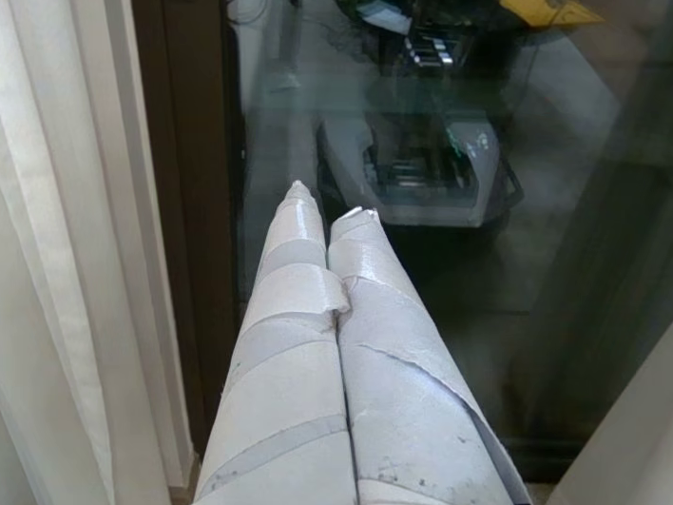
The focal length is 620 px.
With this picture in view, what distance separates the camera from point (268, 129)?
0.811 meters

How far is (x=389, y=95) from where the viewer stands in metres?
0.790

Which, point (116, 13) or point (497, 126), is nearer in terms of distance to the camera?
point (116, 13)

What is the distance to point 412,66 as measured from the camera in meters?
0.769

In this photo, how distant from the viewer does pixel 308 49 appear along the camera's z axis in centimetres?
74.6

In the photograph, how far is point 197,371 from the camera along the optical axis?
107.9 centimetres

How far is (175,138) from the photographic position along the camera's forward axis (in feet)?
2.558

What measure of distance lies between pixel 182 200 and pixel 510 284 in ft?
1.740

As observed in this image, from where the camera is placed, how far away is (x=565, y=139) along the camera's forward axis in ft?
2.772

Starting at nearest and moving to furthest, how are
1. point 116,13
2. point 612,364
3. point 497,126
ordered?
1. point 116,13
2. point 497,126
3. point 612,364

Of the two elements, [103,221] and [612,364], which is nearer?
[103,221]

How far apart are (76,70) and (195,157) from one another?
25.4 cm

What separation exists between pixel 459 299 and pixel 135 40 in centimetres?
62.8

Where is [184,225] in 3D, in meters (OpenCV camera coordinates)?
(-0.219, -0.037, 0.870)

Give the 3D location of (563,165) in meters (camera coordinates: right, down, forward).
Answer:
(0.302, -0.115, 0.870)

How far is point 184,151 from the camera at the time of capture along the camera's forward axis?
79.3 cm

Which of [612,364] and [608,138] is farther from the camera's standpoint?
[612,364]

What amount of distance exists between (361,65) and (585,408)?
0.832 m

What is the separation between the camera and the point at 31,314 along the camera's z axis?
64.9 centimetres

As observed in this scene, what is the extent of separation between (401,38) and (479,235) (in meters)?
0.327

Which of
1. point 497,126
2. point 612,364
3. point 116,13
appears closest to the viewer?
point 116,13

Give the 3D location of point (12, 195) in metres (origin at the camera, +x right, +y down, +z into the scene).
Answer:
(-0.306, -0.054, 0.555)

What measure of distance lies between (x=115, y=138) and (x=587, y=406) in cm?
100.5
